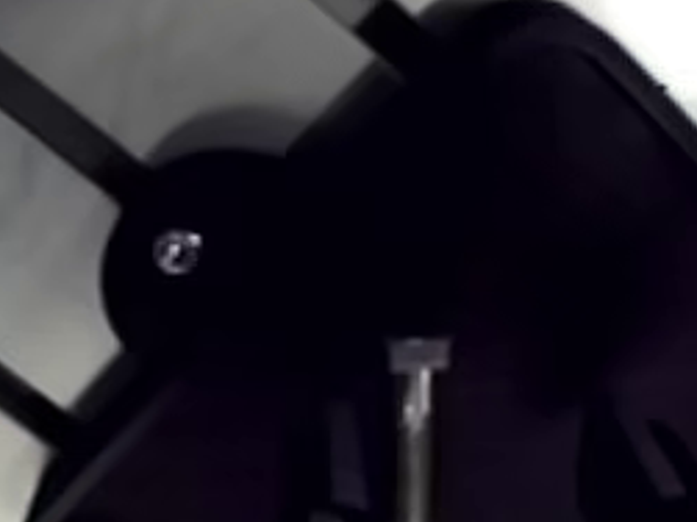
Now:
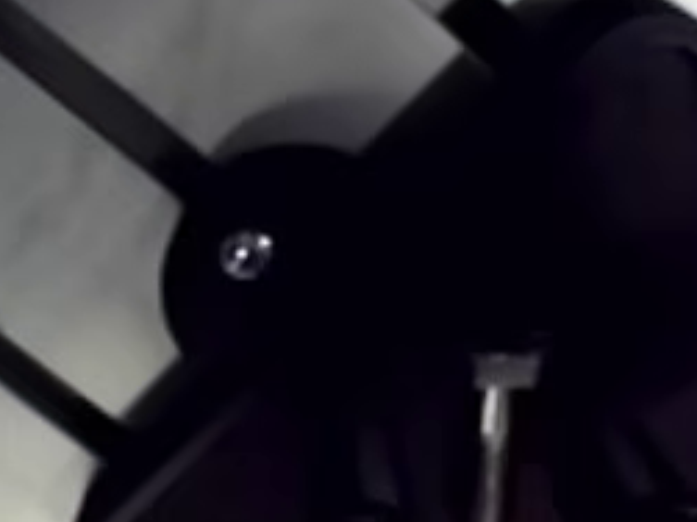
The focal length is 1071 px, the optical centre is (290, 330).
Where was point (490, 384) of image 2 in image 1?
[418, 369]
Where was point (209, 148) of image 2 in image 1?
[143, 154]
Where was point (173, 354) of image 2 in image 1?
[115, 347]
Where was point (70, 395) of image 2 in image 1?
[23, 389]
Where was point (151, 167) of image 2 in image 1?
[91, 174]
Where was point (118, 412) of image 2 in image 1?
[67, 404]
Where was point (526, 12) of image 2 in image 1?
[433, 22]
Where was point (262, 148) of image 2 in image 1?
[193, 153]
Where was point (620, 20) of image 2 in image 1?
[520, 26]
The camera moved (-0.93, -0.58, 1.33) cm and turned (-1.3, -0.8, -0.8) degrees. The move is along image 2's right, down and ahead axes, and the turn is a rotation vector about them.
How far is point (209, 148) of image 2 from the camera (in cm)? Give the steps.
Same point in image 1: (143, 154)
Lens distortion: small
Corrected for the turn = (143, 154) rotated by (1.3, 0.8, 0.8) degrees = (160, 127)
Disparity in x = 160 − 209 = -49 px
Pixels from centre = 160 − 290 = -130 px
Depth = (focal length × move right − pixels from centre × move ahead) / disparity = (1071 × (-0.93) − (-130) × 1.33) / (-49) = (-996.03 − (-172.9)) / (-49) = -823.13 / (-49) = 16.8 cm
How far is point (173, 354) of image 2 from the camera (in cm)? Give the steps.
Same point in image 1: (115, 347)
Lens distortion: small
Corrected for the turn = (115, 347) rotated by (1.3, 0.8, 0.8) degrees = (130, 320)
Disparity in x = 130 − 173 = -43 px
Pixels from centre = 130 − 290 = -160 px
Depth = (focal length × move right − pixels from centre × move ahead) / disparity = (1071 × (-0.93) − (-160) × 1.33) / (-43) = (-996.03 − (-212.8)) / (-43) = -783.23 / (-43) = 18.2 cm
